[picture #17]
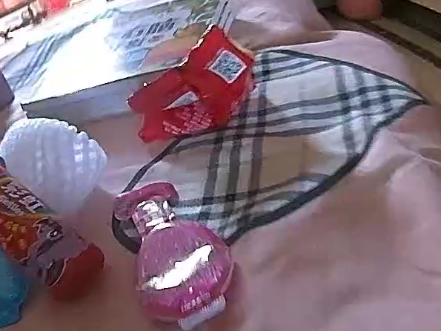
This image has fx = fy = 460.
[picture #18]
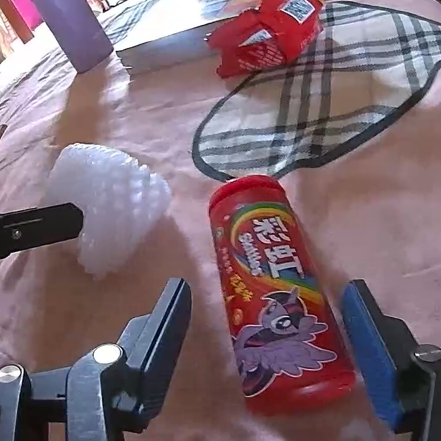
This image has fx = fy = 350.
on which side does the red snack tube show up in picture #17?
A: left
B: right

A

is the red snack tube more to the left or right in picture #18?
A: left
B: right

B

